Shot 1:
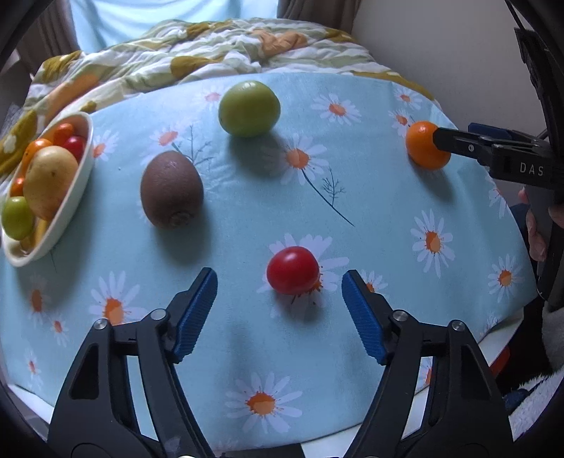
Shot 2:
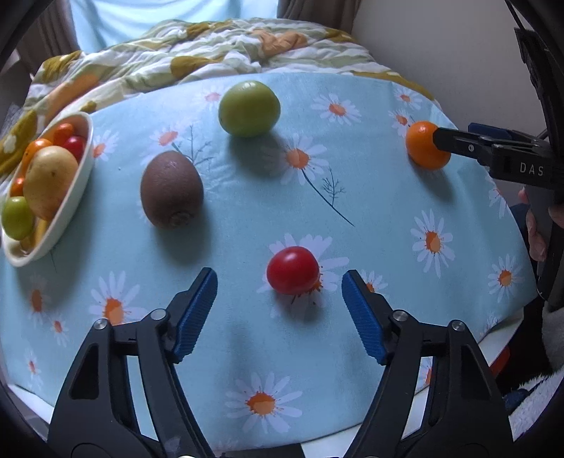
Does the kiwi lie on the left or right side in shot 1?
Left.
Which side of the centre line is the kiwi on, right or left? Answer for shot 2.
Left.
